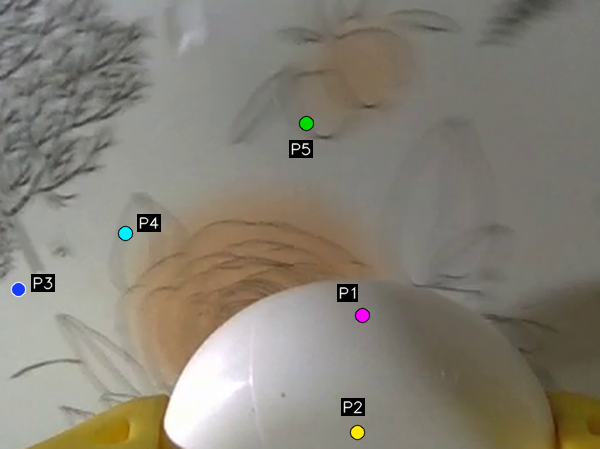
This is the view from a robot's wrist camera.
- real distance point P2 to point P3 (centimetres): 5.9
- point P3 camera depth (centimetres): 10.7
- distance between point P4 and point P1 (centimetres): 4.0
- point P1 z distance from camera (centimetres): 8.2
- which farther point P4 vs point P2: point P4
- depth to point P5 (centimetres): 9.2
